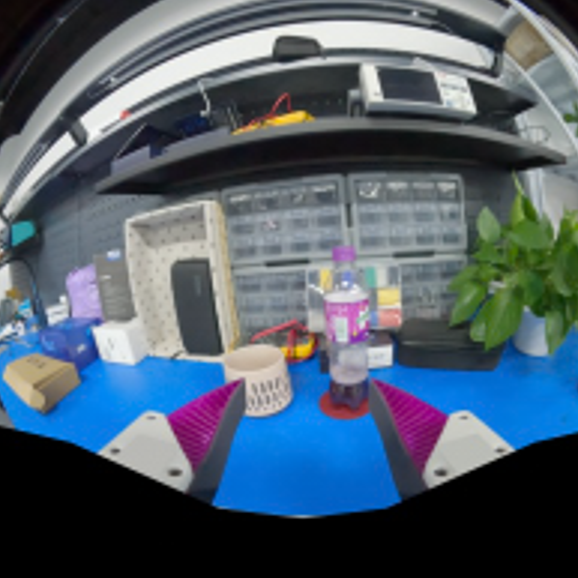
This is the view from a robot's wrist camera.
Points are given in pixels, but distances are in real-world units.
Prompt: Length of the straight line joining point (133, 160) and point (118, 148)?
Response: approximately 346 mm

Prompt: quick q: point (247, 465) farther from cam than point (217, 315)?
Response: no

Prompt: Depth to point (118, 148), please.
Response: approximately 675 mm

